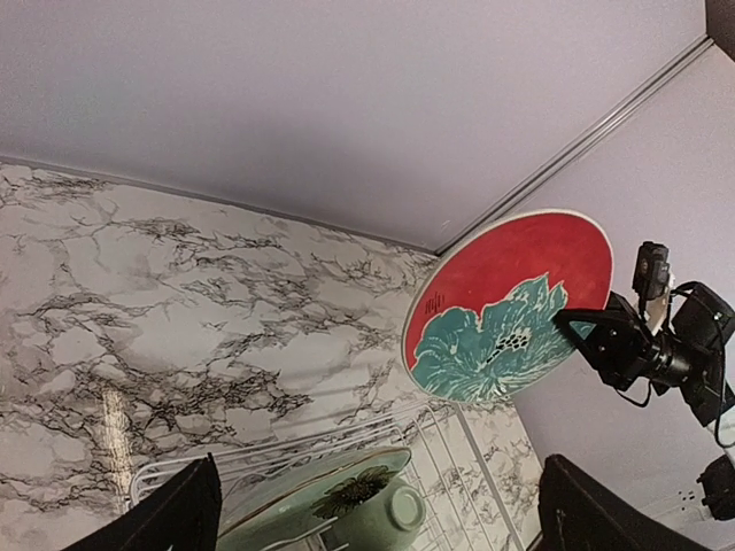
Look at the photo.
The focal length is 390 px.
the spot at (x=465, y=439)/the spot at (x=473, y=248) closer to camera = The spot at (x=473, y=248)
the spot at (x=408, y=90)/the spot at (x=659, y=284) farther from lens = The spot at (x=408, y=90)
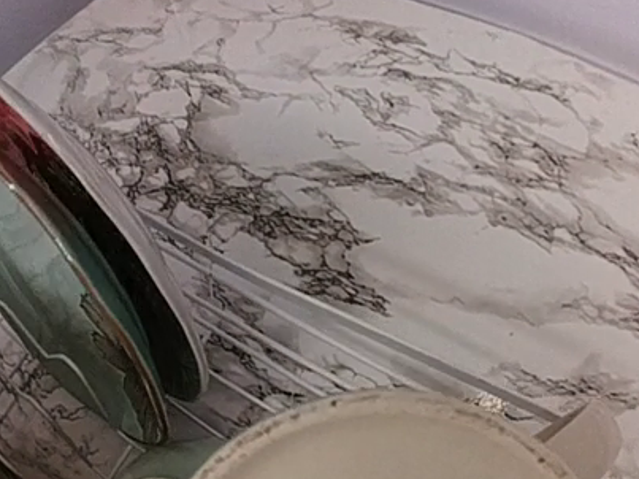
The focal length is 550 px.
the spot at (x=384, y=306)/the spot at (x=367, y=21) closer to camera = The spot at (x=384, y=306)
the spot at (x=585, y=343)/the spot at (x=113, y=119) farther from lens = The spot at (x=113, y=119)
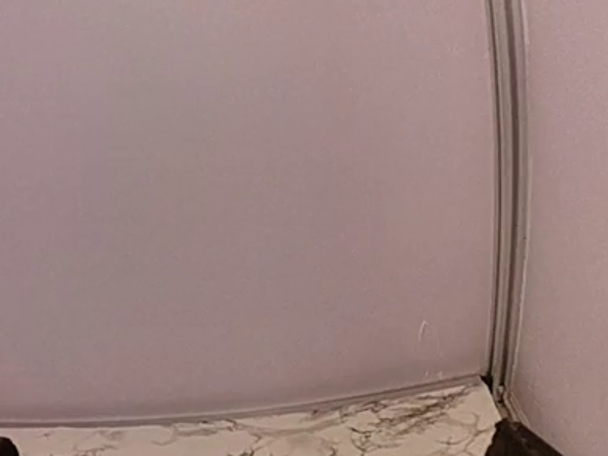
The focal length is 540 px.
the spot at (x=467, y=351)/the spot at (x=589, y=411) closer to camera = The spot at (x=589, y=411)
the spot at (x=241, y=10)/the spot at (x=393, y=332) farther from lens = The spot at (x=393, y=332)
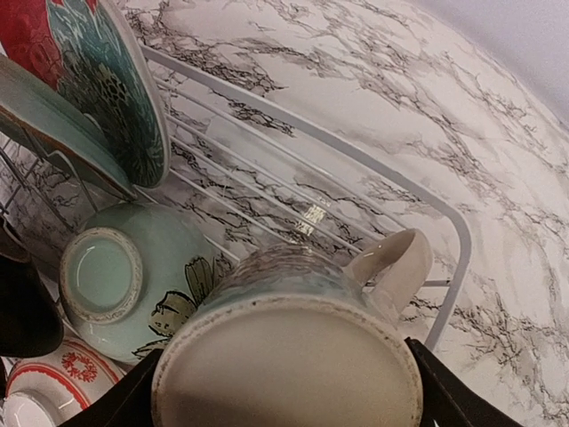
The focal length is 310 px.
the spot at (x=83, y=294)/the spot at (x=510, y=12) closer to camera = The spot at (x=83, y=294)
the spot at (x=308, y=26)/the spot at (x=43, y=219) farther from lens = The spot at (x=308, y=26)
